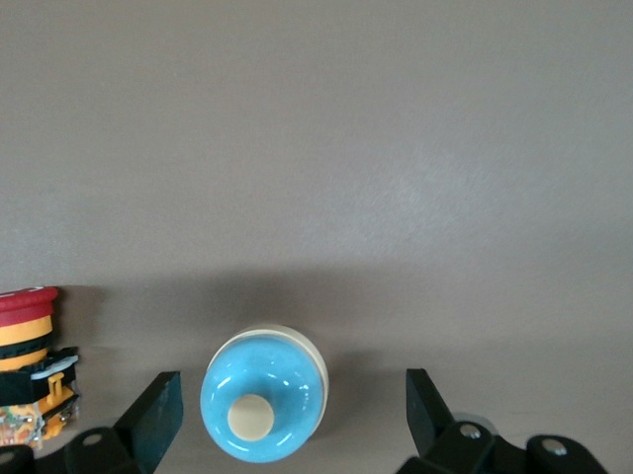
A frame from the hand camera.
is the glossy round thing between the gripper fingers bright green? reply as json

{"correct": false, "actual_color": "light blue with a cream center and rim"}

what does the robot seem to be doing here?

probably reaching to grasp an object

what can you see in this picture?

a black gripper over a plain grey surface, with a round blue and cream object between its fingers and a red, yellow and black item partly in view at the left.

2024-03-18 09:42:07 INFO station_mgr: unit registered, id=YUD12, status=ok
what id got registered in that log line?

the registered id is YUD12.

can u tell if the cream button at pixel (265,407) is left or right of gripper
Tell me briefly.

The cream button at pixel (265,407)? left.

